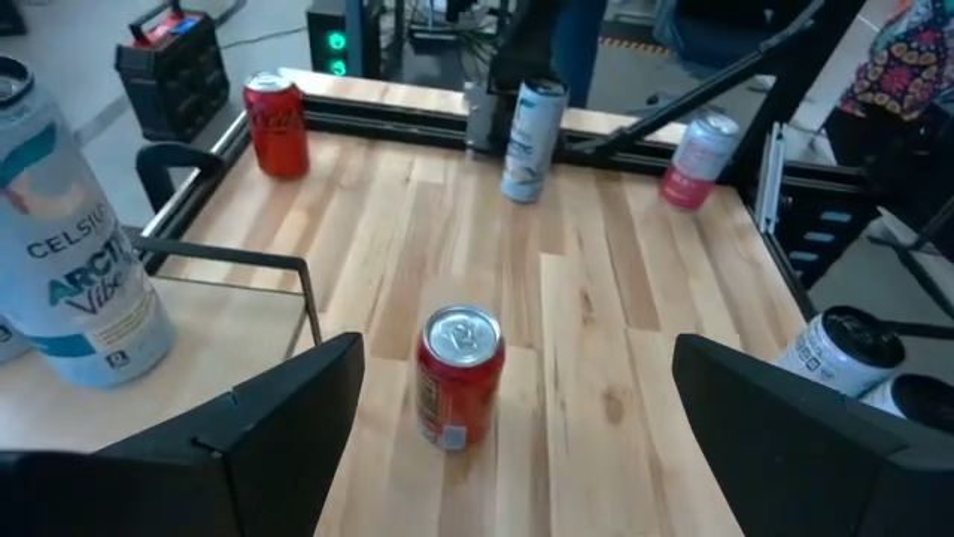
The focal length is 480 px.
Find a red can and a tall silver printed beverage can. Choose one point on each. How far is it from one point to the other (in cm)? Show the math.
Red can: pixel (273, 94), depth ≈ 54.9 cm
Tall silver printed beverage can: pixel (541, 99), depth ≈ 55.4 cm
Gap in the image plane ≈ 30.7 cm
Depth gap = 55.4 - 54.9 = 0.5 cm
Straight-line distance = √(gap in the image plane² + depth gap²) = √(30.7² + 0.5²) = 30.7 cm
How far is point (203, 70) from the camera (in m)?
2.12
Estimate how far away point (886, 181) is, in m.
0.72
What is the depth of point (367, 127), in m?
0.72
